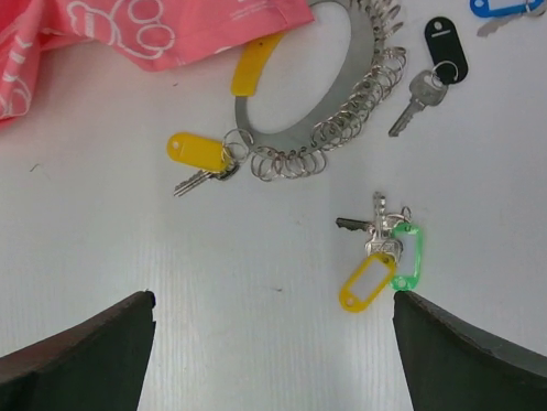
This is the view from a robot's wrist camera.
To place a cup beside the blue-tagged key at [493, 0] on the side away from the green tag at [407, 233], should it go right or left of the blue-tagged key at [493, 0] in the image?
right

If this photo were flipped vertically, top to bottom, would the blue-tagged key at [493, 0] be on the right or left side of the green tag at [407, 233]?
right

If the photo is revealed on screen with an upward wipe, which of the yellow key at [375, 271] or the blue-tagged key at [493, 0] shows up first?
the yellow key

